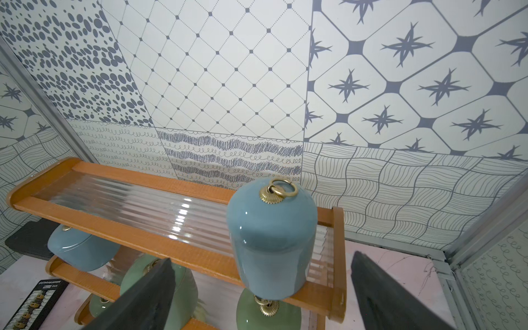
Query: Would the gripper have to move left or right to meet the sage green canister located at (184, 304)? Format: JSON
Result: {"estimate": "left"}
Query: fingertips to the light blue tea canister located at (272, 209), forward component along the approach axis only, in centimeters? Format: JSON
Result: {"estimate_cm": 4.5}
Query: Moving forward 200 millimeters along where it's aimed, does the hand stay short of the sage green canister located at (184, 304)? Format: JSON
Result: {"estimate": false}
